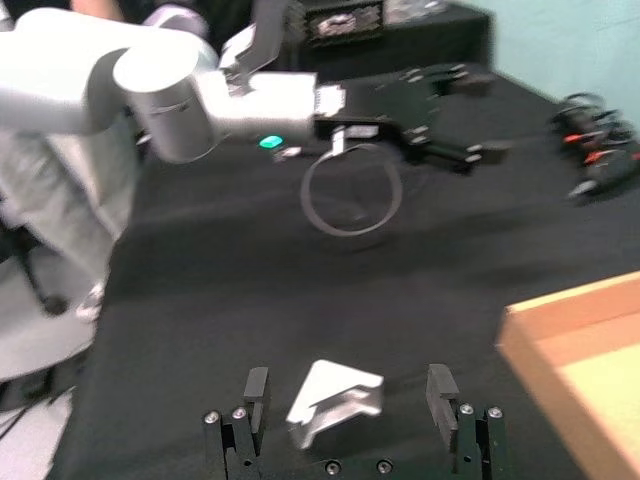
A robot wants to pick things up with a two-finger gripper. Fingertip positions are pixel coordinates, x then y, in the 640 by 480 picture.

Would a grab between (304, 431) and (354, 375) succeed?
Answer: No

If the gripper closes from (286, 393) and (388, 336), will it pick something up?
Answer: No

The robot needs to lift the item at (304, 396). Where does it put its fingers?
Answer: [[272, 448], [385, 379]]

